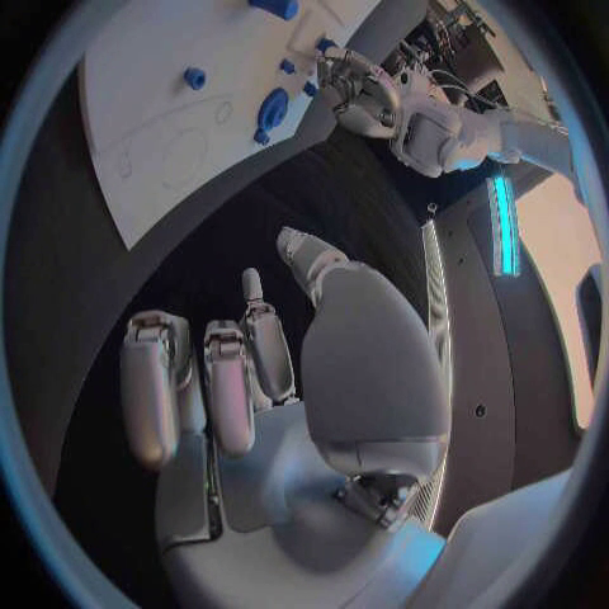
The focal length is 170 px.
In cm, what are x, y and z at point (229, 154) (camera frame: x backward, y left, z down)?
(-19.9, 10.3, -17.3)

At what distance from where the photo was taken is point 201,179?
0.184 m

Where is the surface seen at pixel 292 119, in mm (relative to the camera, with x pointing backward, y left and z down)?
(-272, 16, -301)

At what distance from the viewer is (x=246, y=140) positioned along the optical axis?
21.0cm

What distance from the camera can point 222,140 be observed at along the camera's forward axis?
0.166 meters

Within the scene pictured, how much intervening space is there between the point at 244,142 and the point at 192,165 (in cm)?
9.9

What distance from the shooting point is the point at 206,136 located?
0.138 m

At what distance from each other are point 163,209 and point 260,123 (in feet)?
0.549

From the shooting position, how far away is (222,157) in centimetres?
19.3

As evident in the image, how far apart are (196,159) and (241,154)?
0.101m

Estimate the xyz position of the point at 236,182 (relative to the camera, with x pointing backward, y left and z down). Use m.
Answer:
(-0.293, 0.126, -0.194)

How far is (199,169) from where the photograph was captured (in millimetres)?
168

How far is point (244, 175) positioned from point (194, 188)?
150 millimetres

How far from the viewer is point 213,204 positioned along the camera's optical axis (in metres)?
0.272

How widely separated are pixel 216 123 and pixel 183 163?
5.1 cm

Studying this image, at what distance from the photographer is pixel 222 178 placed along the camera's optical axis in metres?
0.243

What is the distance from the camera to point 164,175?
12.2 cm
